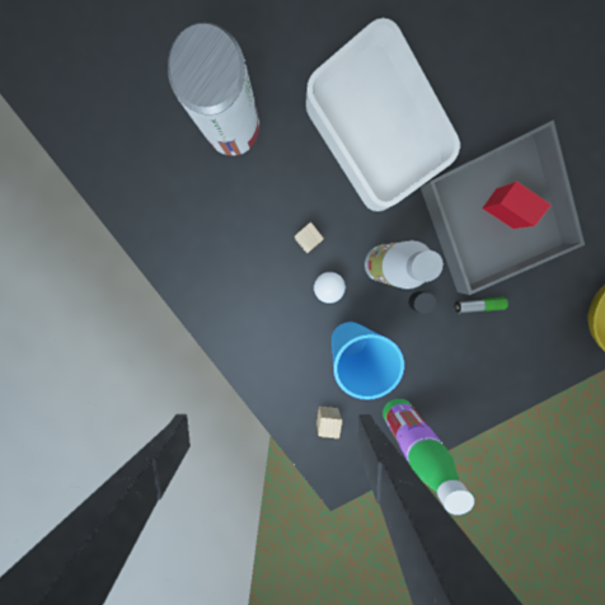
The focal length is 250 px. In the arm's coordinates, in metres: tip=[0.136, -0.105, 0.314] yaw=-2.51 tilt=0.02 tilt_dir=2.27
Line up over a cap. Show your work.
Cap: at (422, 301)
Where the gripper would land: (287, 305)
Error right in the image ≈ 0.196 m
Error up in the image ≈ 0.007 m
Image right, in the arm's axes = (cos(yaw), sin(yaw)) = (cos(-2.51), sin(-2.51)) = (-0.807, -0.590)
Image up, in the arm's axes = (-sin(yaw), cos(yaw)) = (0.590, -0.807)
Move = error right × image right + error up × image up = 0.196 × (-0.807, -0.590) + 0.007 × (0.590, -0.807) = (-0.154, -0.121) m
New position = tip + move = (0.136, -0.105) + (-0.154, -0.121) = (-0.018, -0.226) m
Distance to move = √((-0.154)² + (-0.121)²) = 0.196 m
Lined up before moving (within 0.02 m)? 0.196 ≥ 0.02, so no
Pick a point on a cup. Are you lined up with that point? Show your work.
Cup: at (365, 361)
Where the gripper would land: (287, 305)
Error right in the image ≈ 0.115 m
Error up in the image ≈ -0.079 m
Image right, in the arm's axes = (cos(yaw), sin(yaw)) = (cos(-2.51), sin(-2.51)) = (-0.807, -0.590)
Image up, in the arm's axes = (-sin(yaw), cos(yaw)) = (0.590, -0.807)
Move = error right × image right + error up × image up = 0.115 × (-0.807, -0.590) + (-0.079) × (0.590, -0.807) = (-0.139, -0.004) m
New position = tip + move = (0.136, -0.105) + (-0.139, -0.004) = (-0.003, -0.109) m
Distance to move = √((-0.139)² + (-0.004)²) = 0.139 m
Lined up (within 0.02 m)? 0.139 ≥ 0.02, so no
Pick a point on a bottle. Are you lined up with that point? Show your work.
Bottle: at (403, 263)
Where the gripper would land: (287, 305)
Error right in the image ≈ 0.127 m
Error up in the image ≈ 0.064 m
Image right, in the arm's axes = (cos(yaw), sin(yaw)) = (cos(-2.51), sin(-2.51)) = (-0.807, -0.590)
Image up, in the arm's axes = (-sin(yaw), cos(yaw)) = (0.590, -0.807)
Move = error right × image right + error up × image up = 0.127 × (-0.807, -0.590) + 0.064 × (0.590, -0.807) = (-0.065, -0.127) m
New position = tip + move = (0.136, -0.105) + (-0.065, -0.127) = (0.071, -0.232) m
Distance to move = √((-0.065)² + (-0.127)²) = 0.143 m
Lined up (within 0.02 m)? 0.143 ≥ 0.02, so no
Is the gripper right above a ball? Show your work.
Ball: at (329, 287)
Where the gripper would land: (287, 305)
Error right in the image ≈ 0.059 m
Error up in the image ≈ 0.032 m
Image right, in the arm's axes = (cos(yaw), sin(yaw)) = (cos(-2.51), sin(-2.51)) = (-0.807, -0.590)
Image up, in the arm's axes = (-sin(yaw), cos(yaw)) = (0.590, -0.807)
Move = error right × image right + error up × image up = 0.059 × (-0.807, -0.590) + 0.032 × (0.590, -0.807) = (-0.029, -0.061) m
New position = tip + move = (0.136, -0.105) + (-0.029, -0.061) = (0.107, -0.166) m
Distance to move = √((-0.029)² + (-0.061)²) = 0.068 m
Lined up (within 0.02 m)? 0.068 ≥ 0.02, so no
